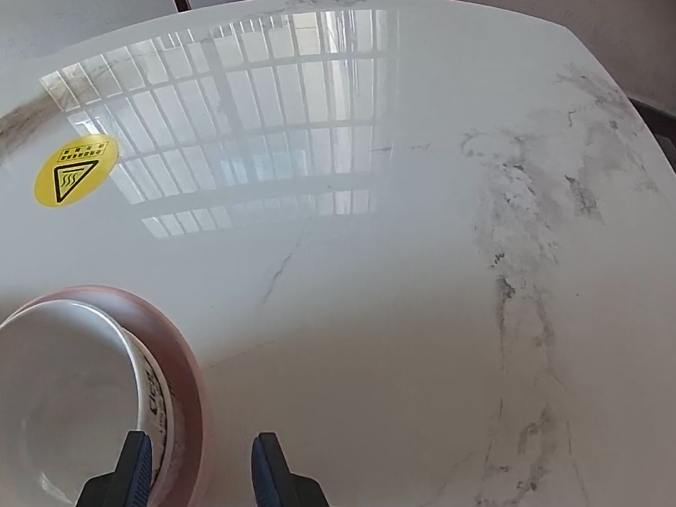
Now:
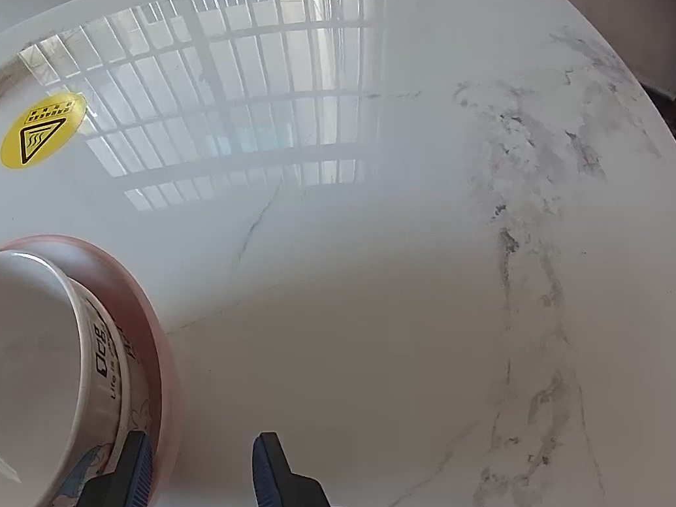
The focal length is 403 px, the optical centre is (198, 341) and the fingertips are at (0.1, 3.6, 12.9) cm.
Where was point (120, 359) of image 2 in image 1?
[165, 398]
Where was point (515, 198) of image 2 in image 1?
[513, 246]
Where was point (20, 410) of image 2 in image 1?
[71, 438]
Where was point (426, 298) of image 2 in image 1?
[429, 341]
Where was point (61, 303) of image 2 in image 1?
[115, 350]
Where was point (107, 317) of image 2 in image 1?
[153, 362]
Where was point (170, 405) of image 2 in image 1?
[206, 437]
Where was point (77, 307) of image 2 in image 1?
[133, 355]
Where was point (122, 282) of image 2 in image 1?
[165, 330]
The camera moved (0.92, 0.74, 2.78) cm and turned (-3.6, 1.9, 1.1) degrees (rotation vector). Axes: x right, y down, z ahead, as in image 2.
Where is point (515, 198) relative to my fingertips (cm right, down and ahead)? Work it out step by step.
In image 1: (513, 246)
Lens distortion: too large to triangulate
Depth ≈ 19.1 cm
Right of the camera ≈ 20.8 cm
Down from the camera ≈ -9.4 cm
Offset = (right, down, depth) - fingertips = (20.8, -9.4, 19.1) - (0.1, 3.6, 12.9) = (20.7, -13.0, 6.2) cm
Would the fingertips close on that exact spot? no
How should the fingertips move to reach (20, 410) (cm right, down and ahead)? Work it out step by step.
In image 1: (71, 438)
Lens distortion: too large to triangulate
Depth ≈ 17.3 cm
Right of the camera ≈ -8.3 cm
Down from the camera ≈ 3.2 cm
Offset = (right, down, depth) - fingertips = (-8.3, 3.2, 17.3) - (0.1, 3.6, 12.9) = (-8.4, -0.4, 4.4) cm
Would the fingertips close on that exact spot? no
